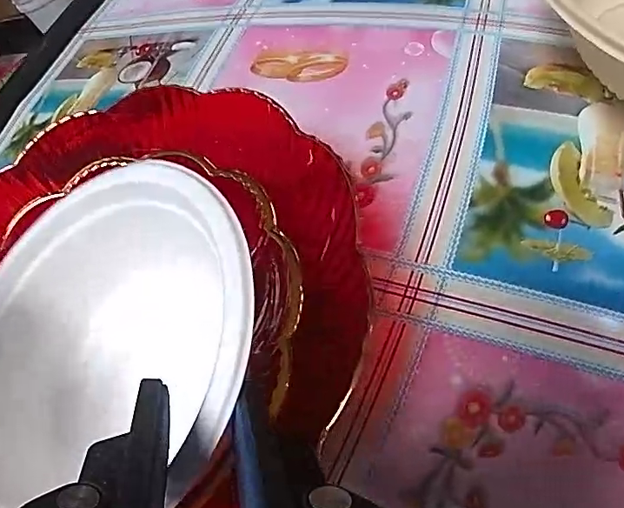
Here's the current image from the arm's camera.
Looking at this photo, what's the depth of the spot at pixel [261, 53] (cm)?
That's 27.9 centimetres.
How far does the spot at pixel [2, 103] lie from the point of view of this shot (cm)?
It's 34.5 centimetres away.
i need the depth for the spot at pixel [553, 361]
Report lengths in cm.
Its depth is about 16.2 centimetres.
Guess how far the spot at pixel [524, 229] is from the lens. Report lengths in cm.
It's roughly 18.8 centimetres from the lens.
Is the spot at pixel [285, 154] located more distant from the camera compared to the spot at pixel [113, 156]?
no
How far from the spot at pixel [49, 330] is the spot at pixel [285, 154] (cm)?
I'd say 10.4 centimetres.
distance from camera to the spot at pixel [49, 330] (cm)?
The depth is 17.1 centimetres.
